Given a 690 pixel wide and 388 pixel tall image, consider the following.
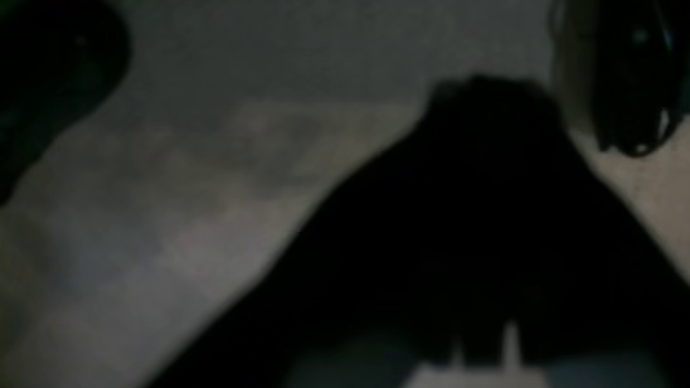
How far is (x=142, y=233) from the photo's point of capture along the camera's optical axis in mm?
938

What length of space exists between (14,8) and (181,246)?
0.34m

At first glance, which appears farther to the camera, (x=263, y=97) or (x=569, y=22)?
(x=263, y=97)

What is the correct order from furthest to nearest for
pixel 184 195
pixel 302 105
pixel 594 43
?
pixel 184 195 > pixel 302 105 > pixel 594 43

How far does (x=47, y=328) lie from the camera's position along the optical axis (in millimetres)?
1126

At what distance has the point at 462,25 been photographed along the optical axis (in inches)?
25.73

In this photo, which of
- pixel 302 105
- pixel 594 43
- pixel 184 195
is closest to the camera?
pixel 594 43

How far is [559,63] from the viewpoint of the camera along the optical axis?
0.66 metres

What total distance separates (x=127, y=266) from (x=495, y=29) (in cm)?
60.3

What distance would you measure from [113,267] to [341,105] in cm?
43.7

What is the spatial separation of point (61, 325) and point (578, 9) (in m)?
0.88

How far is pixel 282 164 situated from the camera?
81.5 cm

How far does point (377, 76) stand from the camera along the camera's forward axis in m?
0.71

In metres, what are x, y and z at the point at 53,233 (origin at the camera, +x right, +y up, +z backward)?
(-0.366, -0.049, -0.968)

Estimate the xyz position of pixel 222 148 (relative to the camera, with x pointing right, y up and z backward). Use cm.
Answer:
(-13.4, 5.3, -81.7)

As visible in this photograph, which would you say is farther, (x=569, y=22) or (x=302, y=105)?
(x=302, y=105)

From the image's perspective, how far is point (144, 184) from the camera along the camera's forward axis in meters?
0.88

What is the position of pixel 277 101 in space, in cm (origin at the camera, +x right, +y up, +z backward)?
(-6.8, 10.0, -75.8)

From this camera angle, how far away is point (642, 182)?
2.415 feet

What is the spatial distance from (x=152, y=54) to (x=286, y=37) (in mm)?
145

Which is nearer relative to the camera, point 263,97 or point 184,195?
point 263,97

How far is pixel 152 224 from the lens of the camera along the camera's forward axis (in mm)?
923

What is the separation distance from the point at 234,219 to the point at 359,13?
1.106 ft
